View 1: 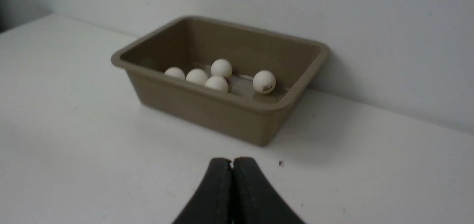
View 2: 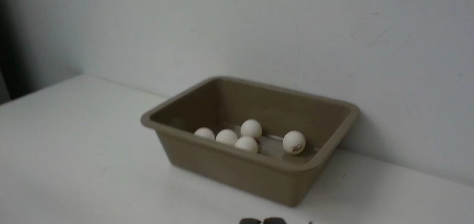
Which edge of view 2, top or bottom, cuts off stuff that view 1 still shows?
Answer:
bottom
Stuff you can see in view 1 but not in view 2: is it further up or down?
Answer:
down
